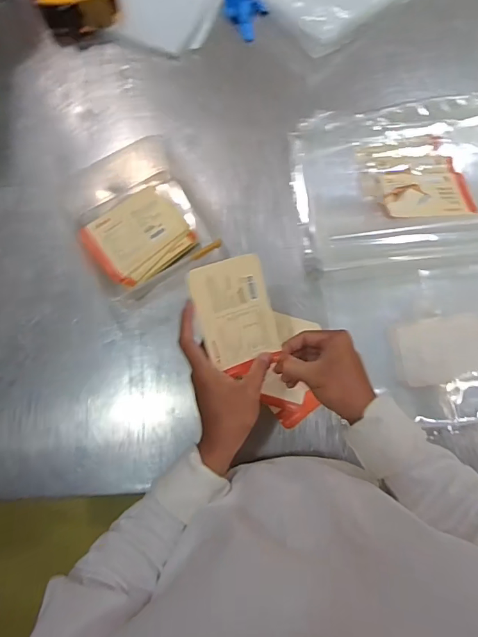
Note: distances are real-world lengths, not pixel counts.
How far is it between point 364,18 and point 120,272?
0.58m

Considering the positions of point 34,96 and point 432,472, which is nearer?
point 432,472

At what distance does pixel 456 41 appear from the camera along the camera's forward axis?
2.384 feet

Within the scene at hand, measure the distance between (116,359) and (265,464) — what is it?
0.864 feet

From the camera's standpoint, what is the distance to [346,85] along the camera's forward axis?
0.73 m

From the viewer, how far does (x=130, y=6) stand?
0.75m

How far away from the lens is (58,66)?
71.8 cm

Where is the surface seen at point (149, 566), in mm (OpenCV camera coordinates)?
(-85, 237, 420)

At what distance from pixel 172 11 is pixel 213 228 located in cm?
40.2

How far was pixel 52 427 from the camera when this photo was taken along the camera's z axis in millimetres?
610

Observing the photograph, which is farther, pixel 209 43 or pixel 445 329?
pixel 209 43

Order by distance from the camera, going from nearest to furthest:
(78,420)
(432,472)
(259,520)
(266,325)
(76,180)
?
(259,520) → (432,472) → (266,325) → (78,420) → (76,180)

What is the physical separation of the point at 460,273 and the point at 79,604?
2.041 feet

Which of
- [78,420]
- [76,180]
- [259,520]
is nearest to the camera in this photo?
[259,520]

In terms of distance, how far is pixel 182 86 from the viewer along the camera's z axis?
74.6cm

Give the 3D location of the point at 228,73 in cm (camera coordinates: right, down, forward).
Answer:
(-1.8, -41.8, 75.1)

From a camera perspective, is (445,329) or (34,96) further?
(34,96)

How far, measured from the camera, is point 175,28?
748 millimetres

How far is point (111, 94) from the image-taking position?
727 mm

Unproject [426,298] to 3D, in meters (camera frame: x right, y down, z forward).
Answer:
(0.269, -0.028, 0.633)

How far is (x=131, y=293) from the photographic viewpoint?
63.2 centimetres

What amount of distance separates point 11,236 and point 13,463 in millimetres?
340

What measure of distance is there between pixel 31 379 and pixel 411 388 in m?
0.53
